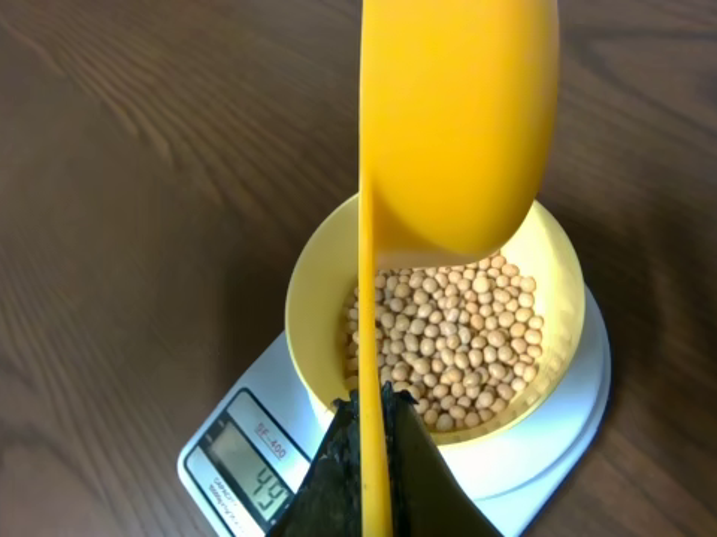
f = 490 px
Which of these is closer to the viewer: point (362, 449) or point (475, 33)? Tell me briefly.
Point (362, 449) is closer to the camera.
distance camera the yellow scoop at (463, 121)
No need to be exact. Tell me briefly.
I'd say 4 in.
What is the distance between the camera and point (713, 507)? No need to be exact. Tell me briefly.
Roughly 8 in from the viewpoint.
